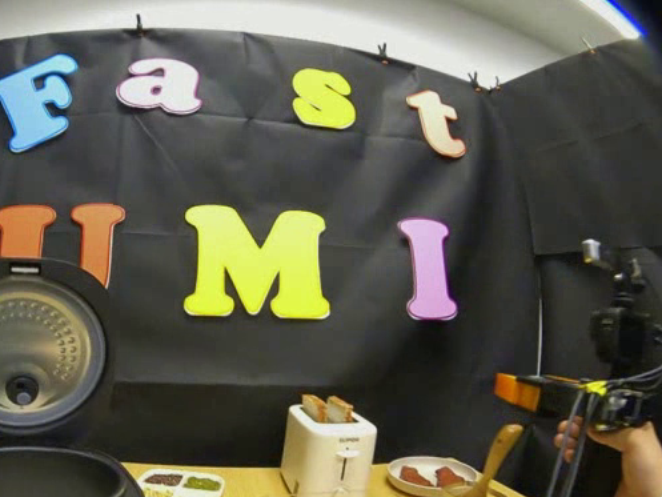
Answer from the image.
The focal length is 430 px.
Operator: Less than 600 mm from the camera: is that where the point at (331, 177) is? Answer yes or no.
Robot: No.
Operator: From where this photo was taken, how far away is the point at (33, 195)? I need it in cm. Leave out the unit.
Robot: 80.1
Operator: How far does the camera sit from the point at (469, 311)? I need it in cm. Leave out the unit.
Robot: 106.1
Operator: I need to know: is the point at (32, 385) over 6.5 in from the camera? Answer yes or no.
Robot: Yes.
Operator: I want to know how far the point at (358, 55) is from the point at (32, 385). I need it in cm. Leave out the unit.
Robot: 131.6
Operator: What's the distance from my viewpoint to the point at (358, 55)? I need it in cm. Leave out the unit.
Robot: 123.6
